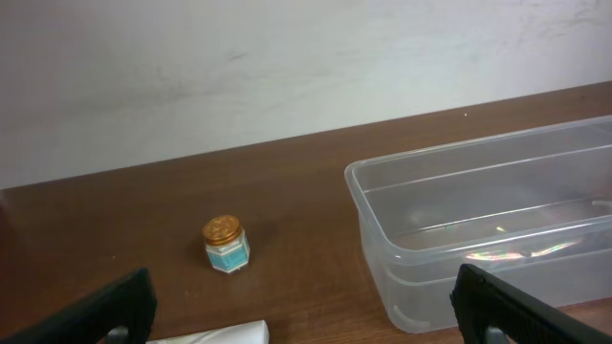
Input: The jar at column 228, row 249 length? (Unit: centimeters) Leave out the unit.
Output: 5.8
